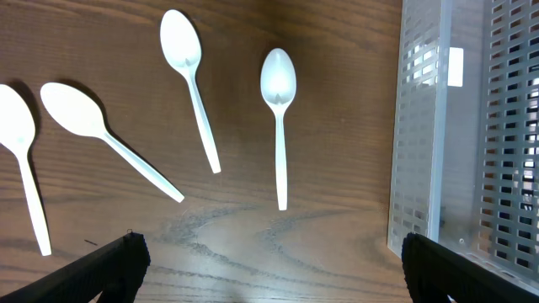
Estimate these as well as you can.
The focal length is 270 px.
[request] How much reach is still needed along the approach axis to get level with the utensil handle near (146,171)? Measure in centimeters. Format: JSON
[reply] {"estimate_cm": 17.2}
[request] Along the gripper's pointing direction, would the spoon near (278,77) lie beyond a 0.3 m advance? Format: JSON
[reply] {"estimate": false}
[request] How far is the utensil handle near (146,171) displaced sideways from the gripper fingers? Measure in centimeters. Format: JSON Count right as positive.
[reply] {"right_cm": -12.8}
